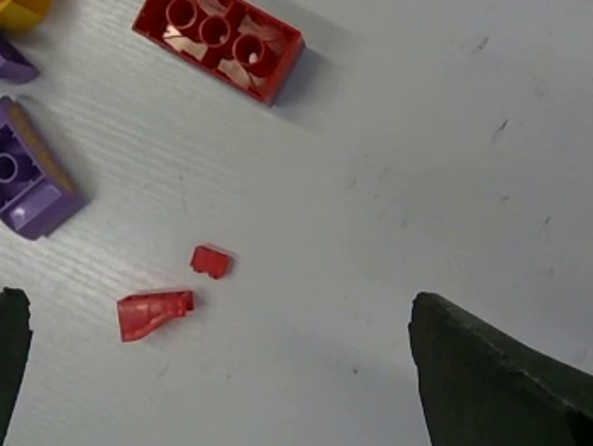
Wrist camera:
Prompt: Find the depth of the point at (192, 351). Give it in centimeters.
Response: Approximately 31.1 centimetres

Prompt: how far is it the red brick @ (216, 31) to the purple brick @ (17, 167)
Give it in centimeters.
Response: Approximately 10.8 centimetres

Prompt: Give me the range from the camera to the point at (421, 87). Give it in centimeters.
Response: Approximately 29.2 centimetres

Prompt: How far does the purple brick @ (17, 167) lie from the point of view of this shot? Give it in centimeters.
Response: Approximately 29.0 centimetres

